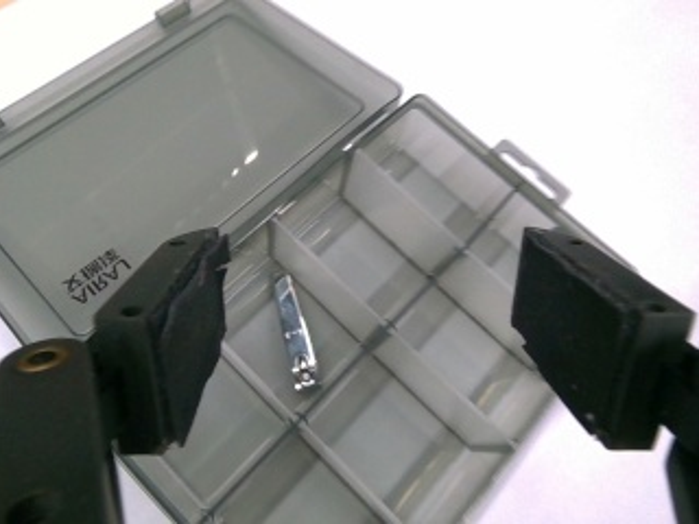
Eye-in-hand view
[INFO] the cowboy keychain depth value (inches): Can't see any cowboy keychain.
